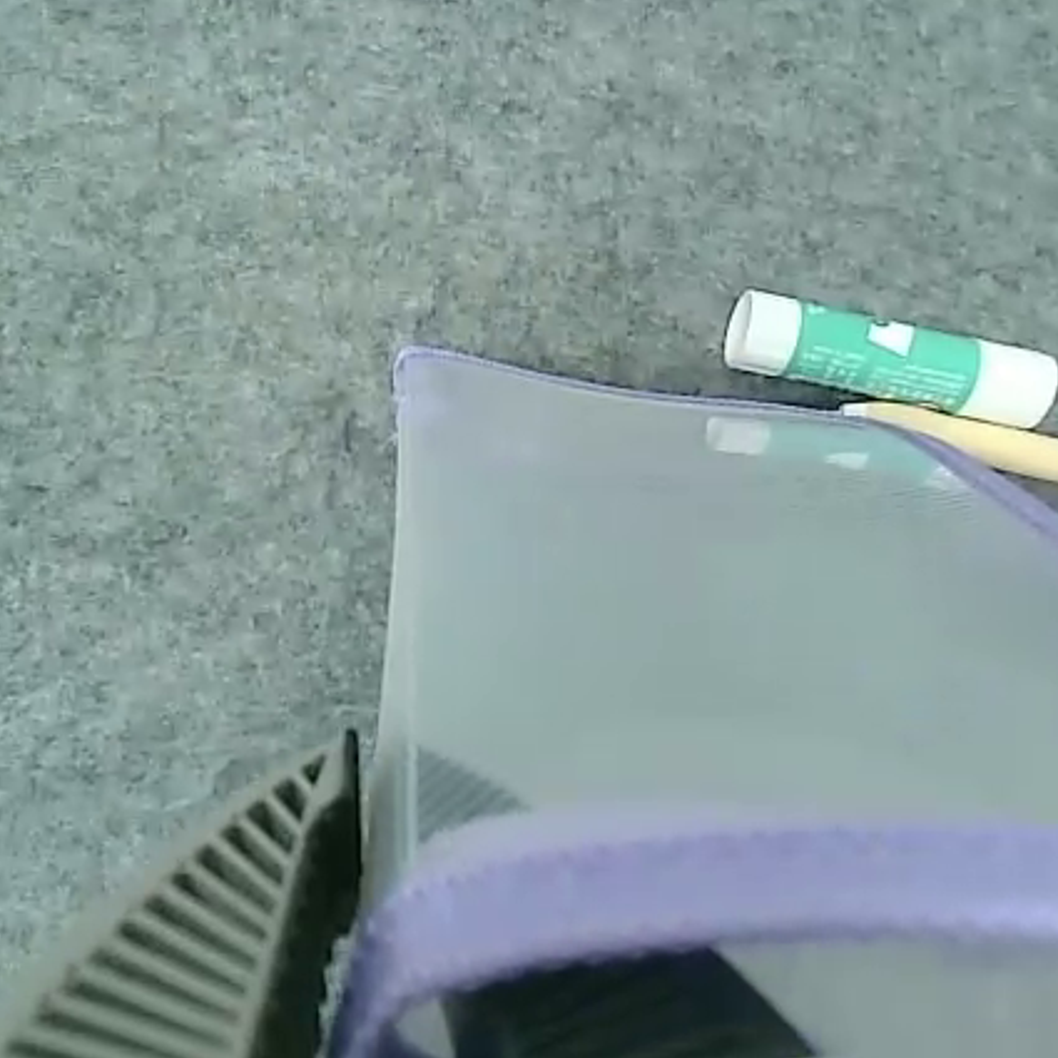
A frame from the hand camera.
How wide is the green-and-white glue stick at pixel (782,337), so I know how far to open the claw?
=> 18mm
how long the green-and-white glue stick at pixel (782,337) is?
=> 84mm
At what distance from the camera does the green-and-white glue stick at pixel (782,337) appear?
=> 280mm
